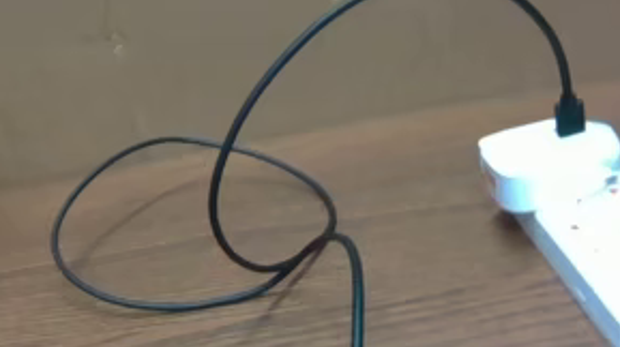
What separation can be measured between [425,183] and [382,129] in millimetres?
103

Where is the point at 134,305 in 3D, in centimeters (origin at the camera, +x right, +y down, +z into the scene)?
(-11.3, 8.4, 43.4)

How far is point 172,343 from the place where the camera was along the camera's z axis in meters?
0.398

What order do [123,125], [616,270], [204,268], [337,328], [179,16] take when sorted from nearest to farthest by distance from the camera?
1. [616,270]
2. [337,328]
3. [204,268]
4. [179,16]
5. [123,125]

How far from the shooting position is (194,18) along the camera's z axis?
0.584m

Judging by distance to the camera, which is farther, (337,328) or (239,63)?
(239,63)

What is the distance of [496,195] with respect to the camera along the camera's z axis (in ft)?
1.385

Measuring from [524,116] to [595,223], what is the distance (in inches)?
7.87

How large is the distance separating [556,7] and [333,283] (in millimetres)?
314

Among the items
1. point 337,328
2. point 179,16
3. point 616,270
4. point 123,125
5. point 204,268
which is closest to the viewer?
point 616,270

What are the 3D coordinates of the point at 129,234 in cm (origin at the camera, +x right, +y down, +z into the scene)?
(-13.9, 4.7, 52.1)

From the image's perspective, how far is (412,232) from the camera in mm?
460

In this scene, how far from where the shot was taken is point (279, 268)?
0.433m

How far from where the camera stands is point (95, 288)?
46.5 cm

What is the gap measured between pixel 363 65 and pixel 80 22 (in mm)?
247

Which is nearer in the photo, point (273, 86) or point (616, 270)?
point (616, 270)

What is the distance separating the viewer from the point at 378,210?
49.1 centimetres

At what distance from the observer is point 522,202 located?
408mm

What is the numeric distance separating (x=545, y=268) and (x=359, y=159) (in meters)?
0.191

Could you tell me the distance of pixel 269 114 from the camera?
62.5 cm

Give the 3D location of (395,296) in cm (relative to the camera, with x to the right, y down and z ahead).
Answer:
(4.6, 6.9, 40.5)

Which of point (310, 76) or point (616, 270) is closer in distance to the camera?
point (616, 270)

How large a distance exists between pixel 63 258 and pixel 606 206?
1.189ft
